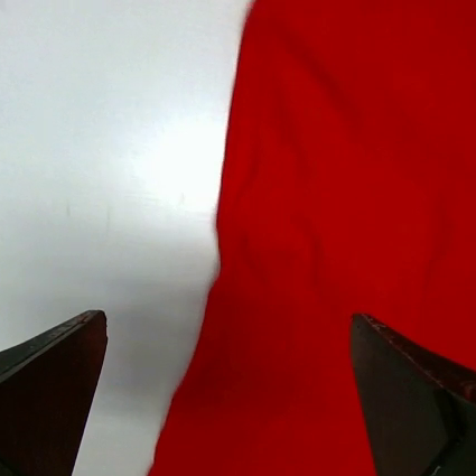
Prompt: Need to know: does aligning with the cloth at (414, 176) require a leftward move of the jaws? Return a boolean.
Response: false

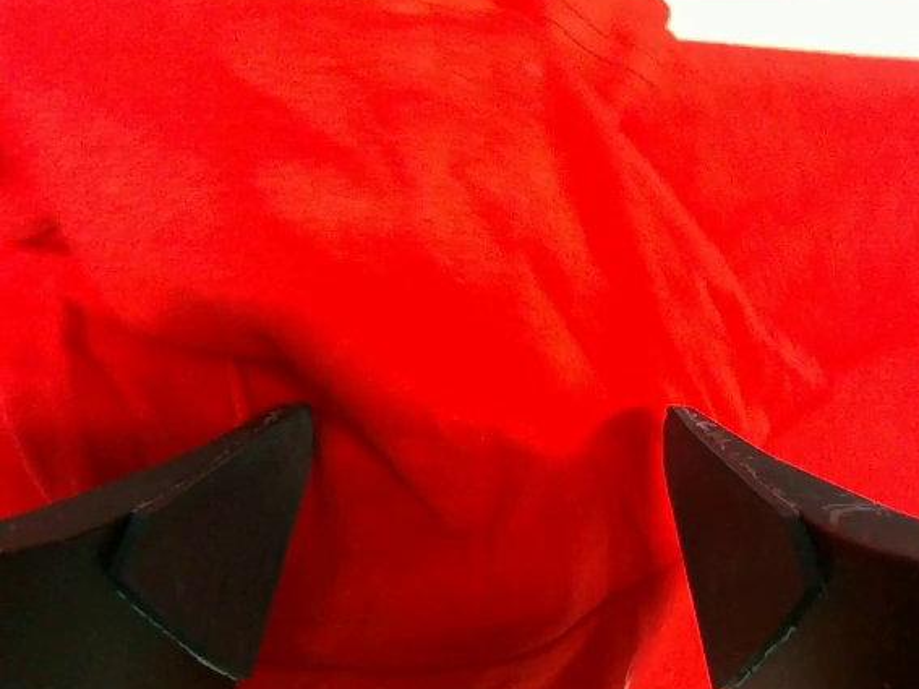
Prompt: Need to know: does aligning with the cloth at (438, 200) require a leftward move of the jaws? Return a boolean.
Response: true

